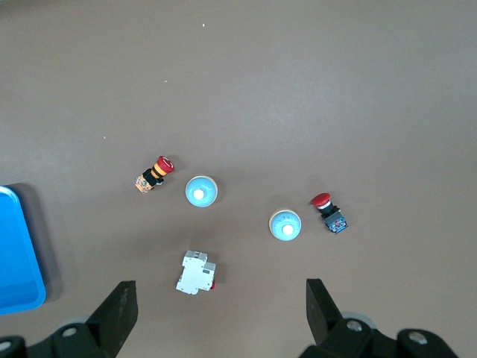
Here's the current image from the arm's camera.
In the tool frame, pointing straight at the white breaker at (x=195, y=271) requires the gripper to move down.
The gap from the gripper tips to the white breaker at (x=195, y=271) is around 17.3 inches.
